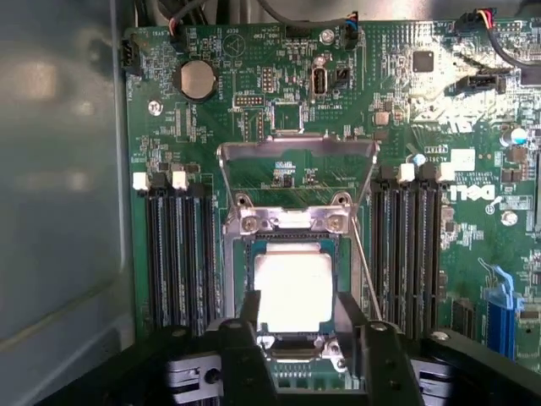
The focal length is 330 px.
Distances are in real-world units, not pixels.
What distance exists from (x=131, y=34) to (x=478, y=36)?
187 mm

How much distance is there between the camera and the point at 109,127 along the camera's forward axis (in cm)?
17.0

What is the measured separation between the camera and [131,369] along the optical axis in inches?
3.32

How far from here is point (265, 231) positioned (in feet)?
0.59

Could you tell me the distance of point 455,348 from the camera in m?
0.10

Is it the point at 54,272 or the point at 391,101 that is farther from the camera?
the point at 391,101

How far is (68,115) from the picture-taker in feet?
0.45

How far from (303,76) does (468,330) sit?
16.5cm

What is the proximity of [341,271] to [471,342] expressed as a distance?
0.287ft

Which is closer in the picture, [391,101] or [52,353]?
[52,353]

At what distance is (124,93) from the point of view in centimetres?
18.1

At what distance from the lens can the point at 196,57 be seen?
180 mm

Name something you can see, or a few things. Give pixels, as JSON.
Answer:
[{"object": "cpu cover", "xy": [295, 148]}]

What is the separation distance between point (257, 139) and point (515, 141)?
0.13 m

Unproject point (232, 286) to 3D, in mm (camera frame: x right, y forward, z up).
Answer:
(-21, 186, -44)

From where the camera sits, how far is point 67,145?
13.6 cm

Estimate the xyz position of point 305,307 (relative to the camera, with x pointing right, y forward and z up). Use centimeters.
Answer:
(1.9, 18.1, -5.5)
